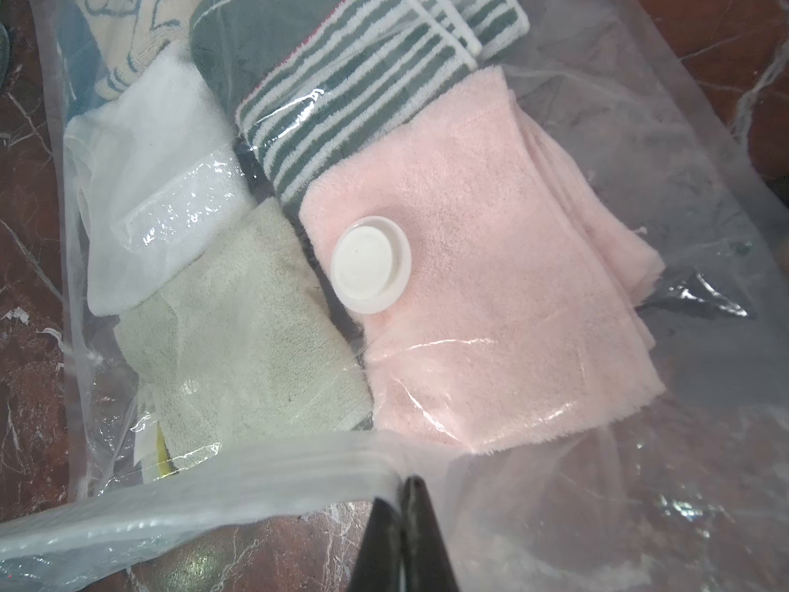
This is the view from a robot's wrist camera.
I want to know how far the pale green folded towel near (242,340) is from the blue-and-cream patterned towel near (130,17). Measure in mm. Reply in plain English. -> The straight-line distance between the pale green folded towel near (242,340) and the blue-and-cream patterned towel near (130,17) is 299 millimetres.
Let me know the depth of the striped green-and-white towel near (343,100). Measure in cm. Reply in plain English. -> The camera sees the striped green-and-white towel near (343,100) at a depth of 21.8 centimetres.
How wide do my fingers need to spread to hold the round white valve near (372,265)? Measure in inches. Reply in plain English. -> For the round white valve near (372,265), the width is 1.5 inches.
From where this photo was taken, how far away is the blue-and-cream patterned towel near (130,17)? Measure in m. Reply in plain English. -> In this image, the depth of the blue-and-cream patterned towel near (130,17) is roughly 0.319 metres.
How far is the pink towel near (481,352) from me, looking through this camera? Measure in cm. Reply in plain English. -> The pink towel near (481,352) sits 16.8 centimetres from the camera.
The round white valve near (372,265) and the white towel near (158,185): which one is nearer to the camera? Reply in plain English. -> Of the round white valve near (372,265) and the white towel near (158,185), nearest the camera position is the round white valve.
